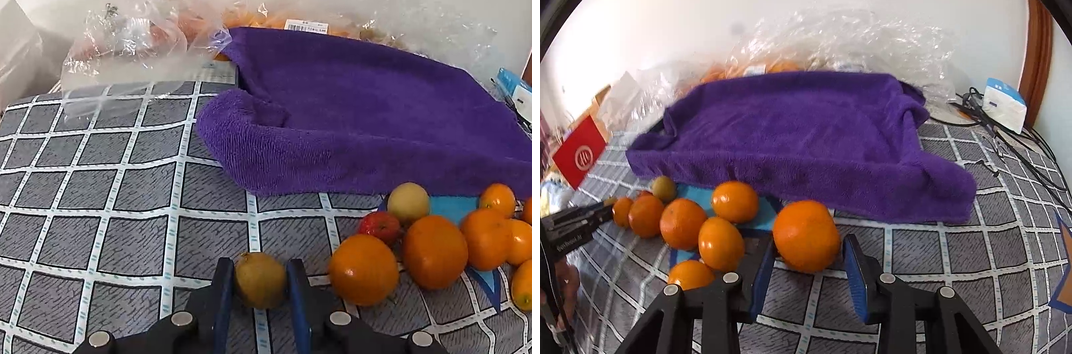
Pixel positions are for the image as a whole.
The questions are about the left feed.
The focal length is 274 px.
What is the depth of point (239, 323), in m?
0.107
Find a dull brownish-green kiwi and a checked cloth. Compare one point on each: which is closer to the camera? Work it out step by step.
Dull brownish-green kiwi: pixel (261, 280), depth ≈ 10.6 cm
Checked cloth: pixel (85, 200), depth ≈ 14.3 cm
Comparison: 10.6 < 14.3
Answer: dull brownish-green kiwi
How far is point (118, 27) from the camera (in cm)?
22.5
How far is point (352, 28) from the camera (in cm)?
33.5
